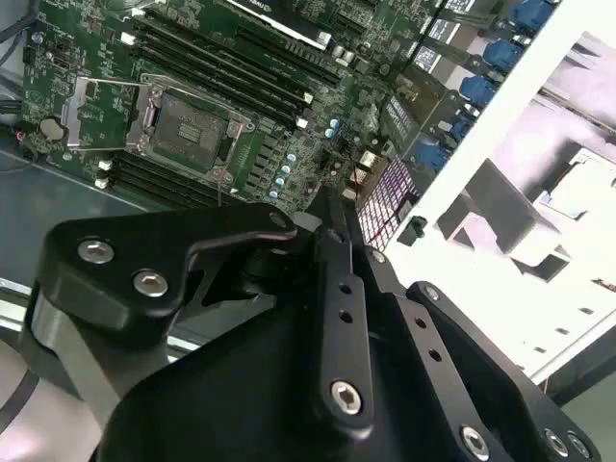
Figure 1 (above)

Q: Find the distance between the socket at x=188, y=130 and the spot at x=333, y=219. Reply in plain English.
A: Roughly 25.0 cm in a straight line.
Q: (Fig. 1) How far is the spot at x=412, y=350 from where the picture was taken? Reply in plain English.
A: About 8.3 cm.
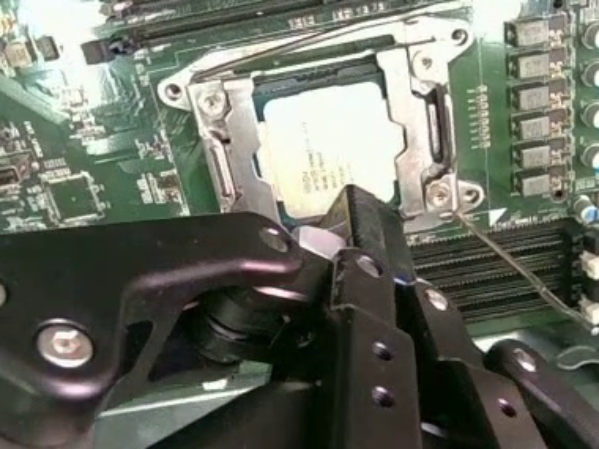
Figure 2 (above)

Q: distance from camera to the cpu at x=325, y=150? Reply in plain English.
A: The camera is 21.3 cm from the cpu at x=325, y=150.
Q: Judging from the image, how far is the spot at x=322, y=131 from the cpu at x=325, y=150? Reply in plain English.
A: Around 0.7 cm.
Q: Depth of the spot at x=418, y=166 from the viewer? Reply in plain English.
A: 21.6 cm or so.
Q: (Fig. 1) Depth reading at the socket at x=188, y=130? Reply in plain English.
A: Depth: 34.1 cm.
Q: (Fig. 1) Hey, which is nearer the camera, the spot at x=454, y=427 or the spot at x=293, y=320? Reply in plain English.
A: That's the spot at x=454, y=427.
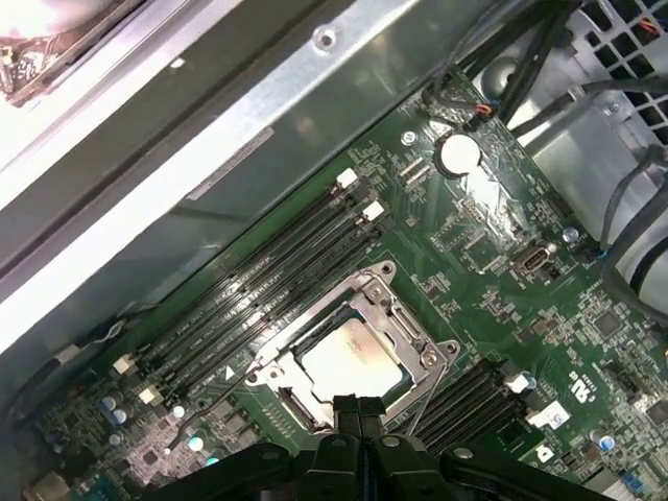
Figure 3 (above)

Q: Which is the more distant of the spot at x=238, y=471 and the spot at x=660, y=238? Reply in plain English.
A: The spot at x=660, y=238, I'd say.
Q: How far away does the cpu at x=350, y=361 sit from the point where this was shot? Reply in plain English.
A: The depth is 22.1 cm.
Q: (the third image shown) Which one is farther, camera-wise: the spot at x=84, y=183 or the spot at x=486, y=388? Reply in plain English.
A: It's the spot at x=486, y=388.
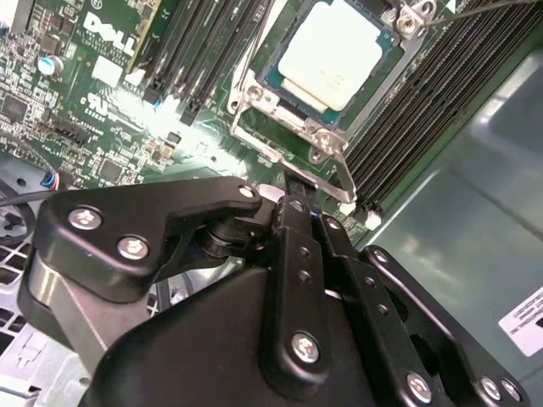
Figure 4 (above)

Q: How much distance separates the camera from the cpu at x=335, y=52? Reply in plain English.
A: The cpu at x=335, y=52 sits about 17.2 cm away.
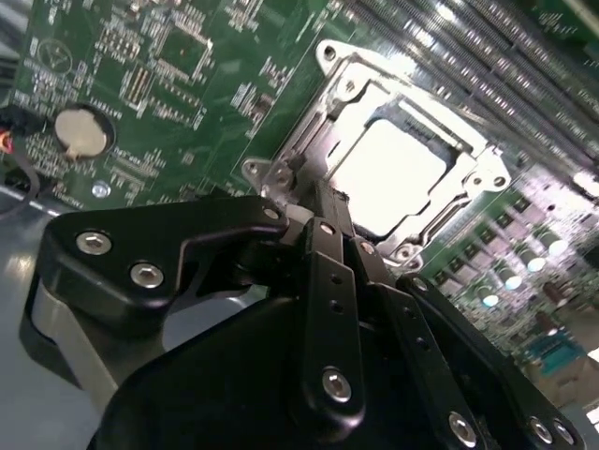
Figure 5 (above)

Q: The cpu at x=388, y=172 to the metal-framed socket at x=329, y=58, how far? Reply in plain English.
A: Approximately 5.2 cm.
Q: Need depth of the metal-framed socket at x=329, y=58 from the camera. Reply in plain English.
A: Looks like 14.1 cm.
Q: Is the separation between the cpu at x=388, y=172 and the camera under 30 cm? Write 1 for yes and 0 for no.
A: 1
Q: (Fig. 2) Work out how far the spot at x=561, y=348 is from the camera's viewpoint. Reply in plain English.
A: It's 24.4 cm away.
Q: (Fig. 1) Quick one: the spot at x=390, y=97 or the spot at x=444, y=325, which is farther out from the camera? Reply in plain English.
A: The spot at x=390, y=97.
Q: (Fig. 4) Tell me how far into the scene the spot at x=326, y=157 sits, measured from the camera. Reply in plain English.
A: About 20.7 cm from the camera.
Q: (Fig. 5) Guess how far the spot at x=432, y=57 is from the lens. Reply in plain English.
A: 13.9 cm, roughly.
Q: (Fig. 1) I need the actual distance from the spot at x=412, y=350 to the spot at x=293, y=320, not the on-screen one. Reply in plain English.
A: About 2.7 cm apart.
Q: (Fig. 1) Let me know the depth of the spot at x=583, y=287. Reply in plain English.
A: Around 44.4 cm.
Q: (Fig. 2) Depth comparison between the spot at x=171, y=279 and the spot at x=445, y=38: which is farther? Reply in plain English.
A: The spot at x=445, y=38 is further away.
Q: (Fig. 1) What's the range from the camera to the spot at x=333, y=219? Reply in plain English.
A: Approximately 13.7 cm.
